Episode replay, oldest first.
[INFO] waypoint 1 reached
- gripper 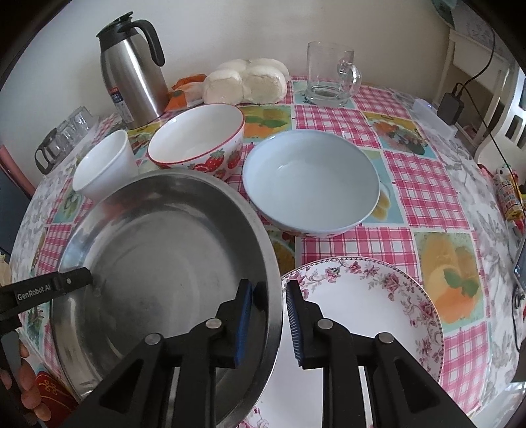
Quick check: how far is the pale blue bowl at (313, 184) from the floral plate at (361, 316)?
Approximately 12.6 centimeters
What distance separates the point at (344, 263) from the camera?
Approximately 14.7 centimeters
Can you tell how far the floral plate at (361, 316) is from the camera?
Approximately 14.4 centimeters
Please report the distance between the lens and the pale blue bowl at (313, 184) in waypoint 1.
Approximately 18.4 centimeters
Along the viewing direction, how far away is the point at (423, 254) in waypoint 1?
Approximately 16.6 centimeters
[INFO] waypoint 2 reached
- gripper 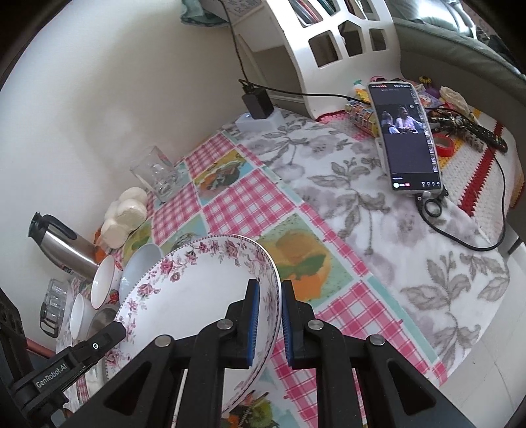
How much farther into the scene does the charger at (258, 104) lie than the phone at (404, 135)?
Approximately 16.9 centimeters
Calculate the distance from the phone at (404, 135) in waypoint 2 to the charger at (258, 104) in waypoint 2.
Approximately 29.1 centimeters
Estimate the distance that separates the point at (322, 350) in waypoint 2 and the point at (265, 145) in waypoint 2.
Approximately 38.3 centimeters
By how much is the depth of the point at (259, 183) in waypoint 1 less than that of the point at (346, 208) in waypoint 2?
6.3 centimeters
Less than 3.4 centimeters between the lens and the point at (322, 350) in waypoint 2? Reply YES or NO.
NO
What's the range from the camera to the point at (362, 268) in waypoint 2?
Approximately 19.0 centimeters
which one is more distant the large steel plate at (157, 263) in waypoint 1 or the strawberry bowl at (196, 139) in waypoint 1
The strawberry bowl
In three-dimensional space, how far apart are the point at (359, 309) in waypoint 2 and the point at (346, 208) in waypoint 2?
Approximately 12.2 centimeters
